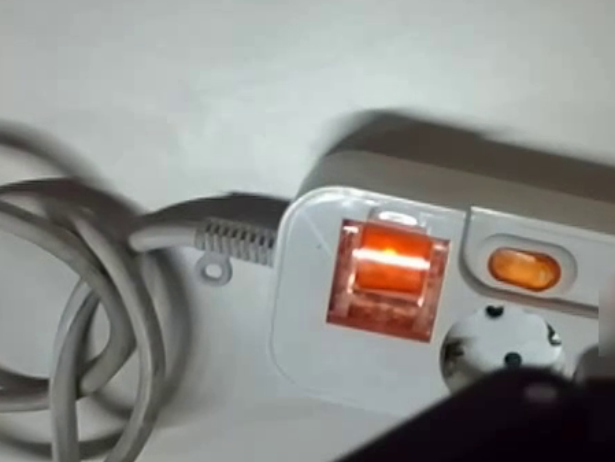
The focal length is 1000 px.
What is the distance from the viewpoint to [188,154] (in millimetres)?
347

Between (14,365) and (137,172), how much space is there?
93mm

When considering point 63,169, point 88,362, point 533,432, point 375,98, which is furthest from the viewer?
point 88,362

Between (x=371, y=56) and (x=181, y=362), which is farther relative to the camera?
(x=181, y=362)

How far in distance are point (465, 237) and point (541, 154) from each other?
0.043 m

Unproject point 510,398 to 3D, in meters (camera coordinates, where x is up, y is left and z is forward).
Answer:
(-0.020, -0.024, 0.117)

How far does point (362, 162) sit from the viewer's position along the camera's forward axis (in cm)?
32.1

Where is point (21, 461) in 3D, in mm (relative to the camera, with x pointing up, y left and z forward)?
(-87, 105, 409)

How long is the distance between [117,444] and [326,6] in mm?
168

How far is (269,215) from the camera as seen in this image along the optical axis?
346 millimetres

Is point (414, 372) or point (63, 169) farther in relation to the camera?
point (63, 169)

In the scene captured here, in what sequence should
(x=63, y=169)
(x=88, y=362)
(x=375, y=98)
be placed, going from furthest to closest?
1. (x=88, y=362)
2. (x=63, y=169)
3. (x=375, y=98)

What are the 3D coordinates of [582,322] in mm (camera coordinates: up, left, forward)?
(-28, -84, 300)

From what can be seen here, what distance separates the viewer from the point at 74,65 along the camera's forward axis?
343mm

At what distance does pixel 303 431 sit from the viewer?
37.9cm

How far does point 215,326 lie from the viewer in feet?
1.215

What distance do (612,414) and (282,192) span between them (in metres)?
0.230

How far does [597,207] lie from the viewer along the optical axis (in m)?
0.309

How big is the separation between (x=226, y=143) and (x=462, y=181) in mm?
80

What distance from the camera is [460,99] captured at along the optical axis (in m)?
0.319

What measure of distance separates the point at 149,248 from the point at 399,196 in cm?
9.5

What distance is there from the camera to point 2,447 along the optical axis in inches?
16.09
